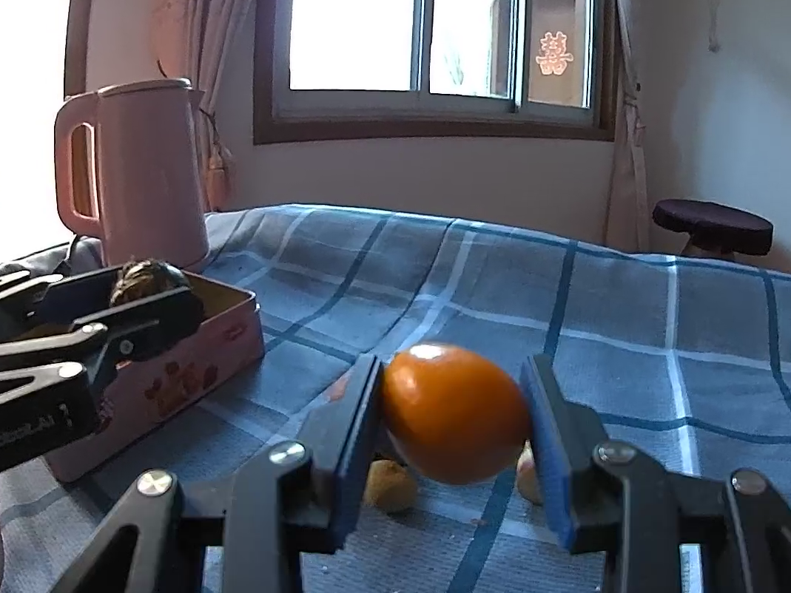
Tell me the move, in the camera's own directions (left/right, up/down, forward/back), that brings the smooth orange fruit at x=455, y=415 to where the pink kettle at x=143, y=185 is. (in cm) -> 33.3 cm left, 10.9 cm up, 31.3 cm forward
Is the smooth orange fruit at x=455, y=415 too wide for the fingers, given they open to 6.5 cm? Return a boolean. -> False
